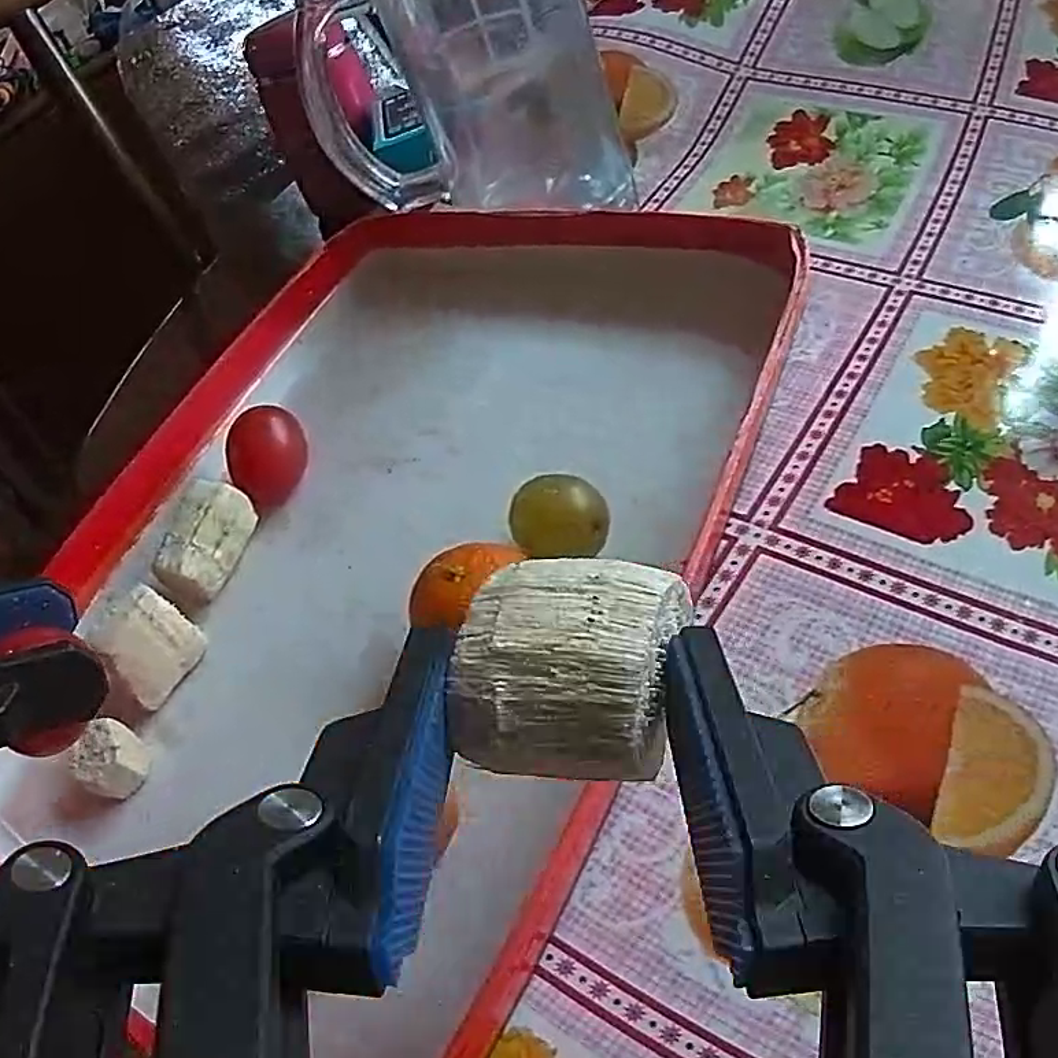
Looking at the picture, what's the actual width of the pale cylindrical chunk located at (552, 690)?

It measures about 2.8 cm.

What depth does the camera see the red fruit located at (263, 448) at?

Roughly 27.5 cm from the viewpoint.

